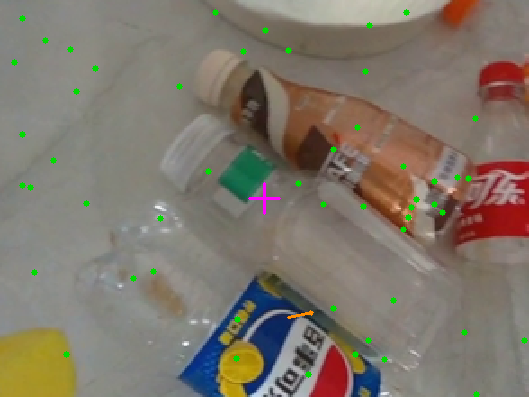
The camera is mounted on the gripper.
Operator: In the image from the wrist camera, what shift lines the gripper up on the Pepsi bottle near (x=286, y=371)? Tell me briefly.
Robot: Shift it 2.3 centimetres to the left and 11.3 centimetres down.
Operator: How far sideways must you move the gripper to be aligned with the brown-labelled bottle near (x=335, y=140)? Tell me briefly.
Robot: Around 0.3 centimetres to the left.
